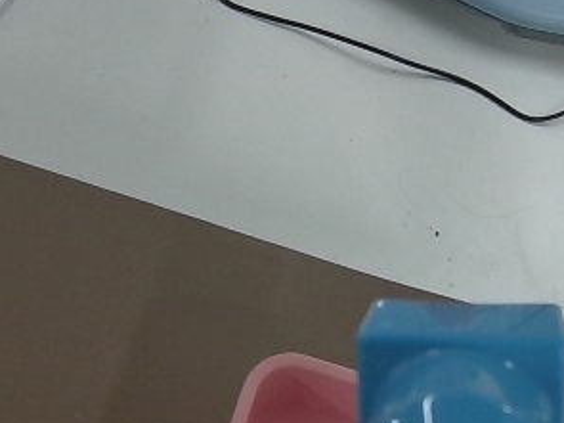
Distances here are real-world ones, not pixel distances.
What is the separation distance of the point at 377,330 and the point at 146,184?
397mm

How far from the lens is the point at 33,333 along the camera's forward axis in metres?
0.376

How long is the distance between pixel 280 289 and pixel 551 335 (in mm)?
261

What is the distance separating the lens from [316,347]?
384mm

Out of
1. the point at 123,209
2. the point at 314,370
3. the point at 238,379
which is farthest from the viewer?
the point at 123,209

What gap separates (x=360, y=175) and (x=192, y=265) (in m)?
0.178

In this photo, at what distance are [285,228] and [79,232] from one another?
0.506 feet

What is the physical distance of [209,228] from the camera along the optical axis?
402 mm

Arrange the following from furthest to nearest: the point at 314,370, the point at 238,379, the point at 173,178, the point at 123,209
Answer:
the point at 173,178
the point at 123,209
the point at 238,379
the point at 314,370

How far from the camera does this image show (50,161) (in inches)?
20.73

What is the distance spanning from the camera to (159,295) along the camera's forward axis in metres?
0.388

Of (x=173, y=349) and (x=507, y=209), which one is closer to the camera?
(x=173, y=349)

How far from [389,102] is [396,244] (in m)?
0.098

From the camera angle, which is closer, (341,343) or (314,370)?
(314,370)

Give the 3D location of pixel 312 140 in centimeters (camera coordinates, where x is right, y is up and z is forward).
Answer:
(1.9, 4.3, 54.9)

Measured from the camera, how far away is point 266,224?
522 mm

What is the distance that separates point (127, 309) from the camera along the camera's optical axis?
0.384 metres

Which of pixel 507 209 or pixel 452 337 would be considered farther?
pixel 507 209

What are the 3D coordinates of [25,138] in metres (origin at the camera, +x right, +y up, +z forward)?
(-0.144, 0.041, 0.531)

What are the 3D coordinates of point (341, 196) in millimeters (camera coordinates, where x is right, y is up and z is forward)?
(36, 9, 535)

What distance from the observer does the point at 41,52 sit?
1.821ft

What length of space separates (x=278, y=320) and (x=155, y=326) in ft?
0.168

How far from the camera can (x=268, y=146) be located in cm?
54.5
